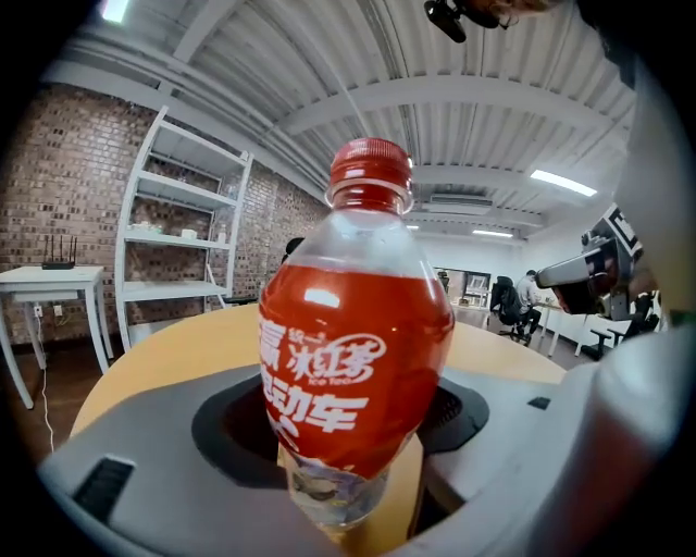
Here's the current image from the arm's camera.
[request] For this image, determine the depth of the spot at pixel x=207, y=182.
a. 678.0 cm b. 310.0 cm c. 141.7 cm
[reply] c
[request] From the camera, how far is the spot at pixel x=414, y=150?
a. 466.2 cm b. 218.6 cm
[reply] b
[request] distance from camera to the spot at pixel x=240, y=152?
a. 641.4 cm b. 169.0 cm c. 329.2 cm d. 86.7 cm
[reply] b
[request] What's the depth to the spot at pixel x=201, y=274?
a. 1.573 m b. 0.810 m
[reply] a
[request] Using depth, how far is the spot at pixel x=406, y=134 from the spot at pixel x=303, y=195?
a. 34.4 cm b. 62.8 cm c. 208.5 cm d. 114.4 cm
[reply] c
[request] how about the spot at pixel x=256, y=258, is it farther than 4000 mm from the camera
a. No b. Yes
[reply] a
